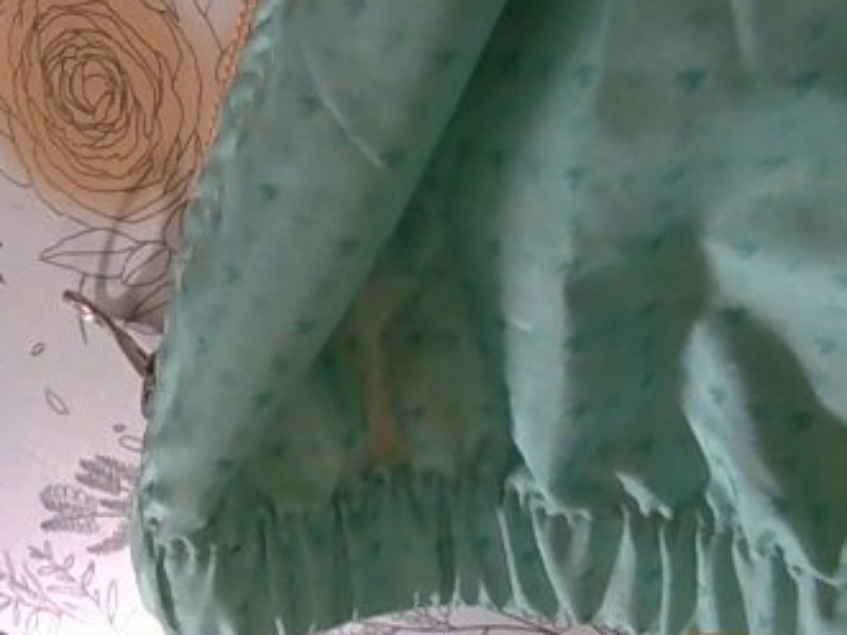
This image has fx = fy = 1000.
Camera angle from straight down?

32°

